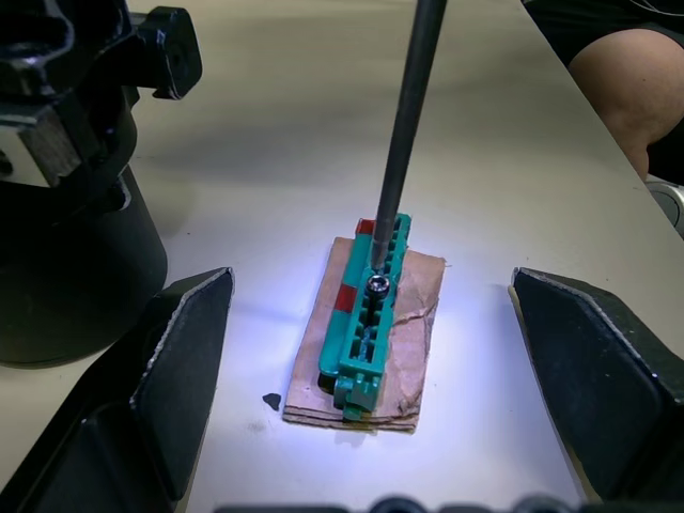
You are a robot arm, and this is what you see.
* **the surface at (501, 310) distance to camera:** 10.4 cm
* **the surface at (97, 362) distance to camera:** 6.3 cm
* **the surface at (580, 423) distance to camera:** 7.3 cm
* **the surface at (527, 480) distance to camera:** 7.8 cm
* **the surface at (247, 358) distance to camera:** 9.5 cm
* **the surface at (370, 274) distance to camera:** 8.9 cm
